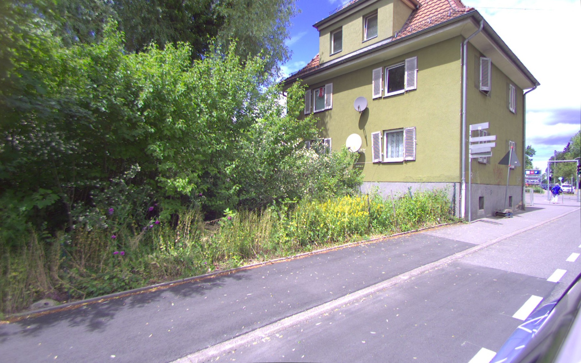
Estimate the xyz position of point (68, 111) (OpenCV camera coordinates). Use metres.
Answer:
(-3.12, -0.92, 4.29)

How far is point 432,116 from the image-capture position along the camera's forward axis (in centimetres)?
1150

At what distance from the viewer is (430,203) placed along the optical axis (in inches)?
394

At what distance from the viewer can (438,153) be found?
37.0 ft

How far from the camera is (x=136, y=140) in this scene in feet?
18.3

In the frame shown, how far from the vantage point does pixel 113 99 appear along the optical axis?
14.8ft

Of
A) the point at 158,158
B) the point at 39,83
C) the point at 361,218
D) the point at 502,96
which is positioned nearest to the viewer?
the point at 39,83

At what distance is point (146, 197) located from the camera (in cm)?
573

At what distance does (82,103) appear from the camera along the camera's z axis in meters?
4.59

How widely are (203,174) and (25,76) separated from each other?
3167 mm

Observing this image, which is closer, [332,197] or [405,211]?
[332,197]

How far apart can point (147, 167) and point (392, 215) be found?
6.47 m

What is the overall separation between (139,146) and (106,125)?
24.5 inches

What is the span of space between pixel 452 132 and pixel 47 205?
11828 millimetres

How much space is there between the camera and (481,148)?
10.3 meters

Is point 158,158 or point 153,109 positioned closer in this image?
point 153,109

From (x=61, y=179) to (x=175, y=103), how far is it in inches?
88.1

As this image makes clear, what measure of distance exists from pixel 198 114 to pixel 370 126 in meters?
9.62

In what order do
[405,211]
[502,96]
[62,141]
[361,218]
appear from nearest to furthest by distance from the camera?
[62,141] < [361,218] < [405,211] < [502,96]

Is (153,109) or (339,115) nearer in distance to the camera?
(153,109)

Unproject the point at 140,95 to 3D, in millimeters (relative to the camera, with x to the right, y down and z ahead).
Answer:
(-2348, -1275, 4833)

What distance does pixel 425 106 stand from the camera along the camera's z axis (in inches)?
462

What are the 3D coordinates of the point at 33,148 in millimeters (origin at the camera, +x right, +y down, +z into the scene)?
(-3551, -406, 4215)
